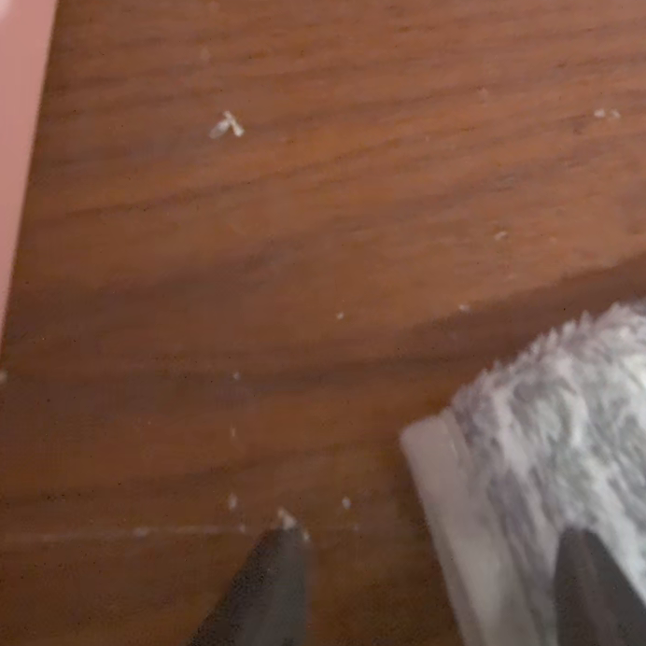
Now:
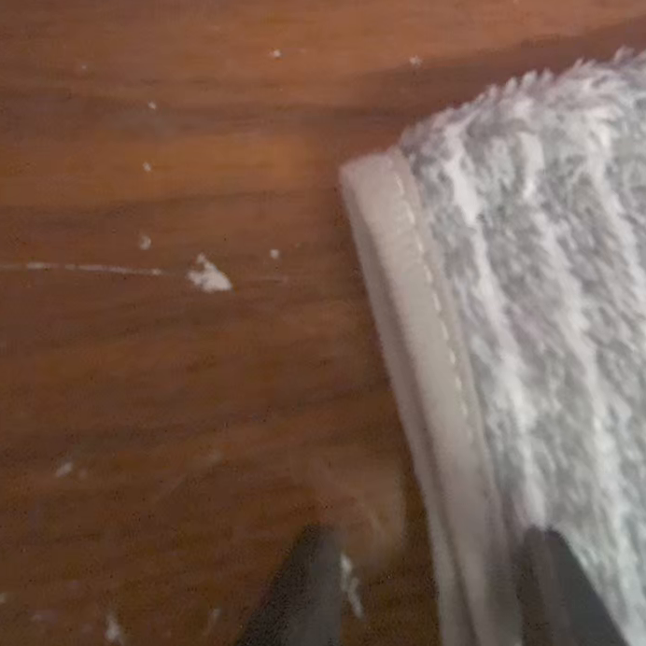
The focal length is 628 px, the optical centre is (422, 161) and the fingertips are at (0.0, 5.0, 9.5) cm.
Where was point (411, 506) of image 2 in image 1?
out of view
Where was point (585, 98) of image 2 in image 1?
[623, 345]
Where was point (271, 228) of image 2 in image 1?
[341, 479]
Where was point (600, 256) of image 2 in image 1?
out of view
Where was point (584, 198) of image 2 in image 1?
[631, 436]
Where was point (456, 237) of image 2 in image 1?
[509, 496]
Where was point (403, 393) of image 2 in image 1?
[471, 642]
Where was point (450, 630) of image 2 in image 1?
out of view
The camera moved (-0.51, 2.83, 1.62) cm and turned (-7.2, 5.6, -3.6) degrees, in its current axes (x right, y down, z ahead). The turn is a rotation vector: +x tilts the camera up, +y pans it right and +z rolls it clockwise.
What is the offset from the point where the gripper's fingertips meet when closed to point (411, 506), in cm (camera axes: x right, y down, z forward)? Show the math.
Same point in image 1: out of view, so can't triangulate
Depth by eye ≈ 10.3 cm
Right of the camera ≈ -0.2 cm
Down from the camera ≈ 5.3 cm
Offset = (right, down, depth) - fingertips = (-0.2, 5.3, 10.3) - (0.0, 5.0, 9.5) = (-0.2, 0.3, 0.8) cm
Between the fingers? maybe
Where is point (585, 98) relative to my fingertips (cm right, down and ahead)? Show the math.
Same point in image 1: (623, 345)
Lens distortion: small, but non-square pixels can throw off triangulation
Depth by eye ≈ 10.3 cm
Right of the camera = (x - centre x) × depth / focal length = (585 - 422) × 10.3 / 628 = 2.7 cm
Down from the camera = (y - centre y) × depth / focal length = (98 - 161) × 10.3 / 628 = -1.0 cm
Offset = (right, down, depth) - fingertips = (2.7, -1.0, 10.3) - (0.0, 5.0, 9.5) = (2.7, -6.0, 0.8) cm
Between the fingers? no
